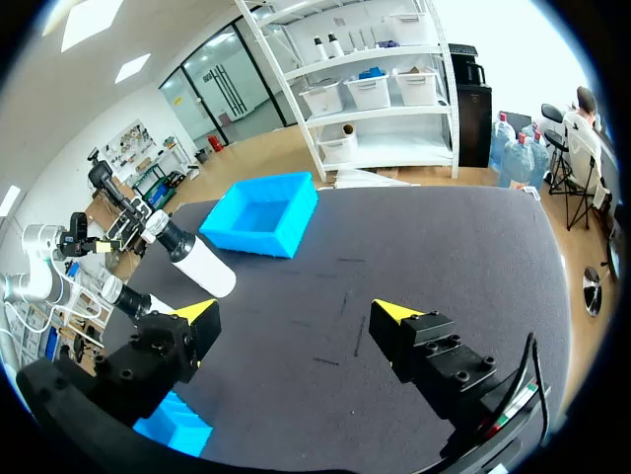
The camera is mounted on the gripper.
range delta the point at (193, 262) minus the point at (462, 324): 0.4 feet
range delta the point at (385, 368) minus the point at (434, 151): -3.5 feet
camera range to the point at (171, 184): 12.0 feet
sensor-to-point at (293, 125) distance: 11.2 feet
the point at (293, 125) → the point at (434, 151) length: 9.0 feet
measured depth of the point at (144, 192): 10.6 feet
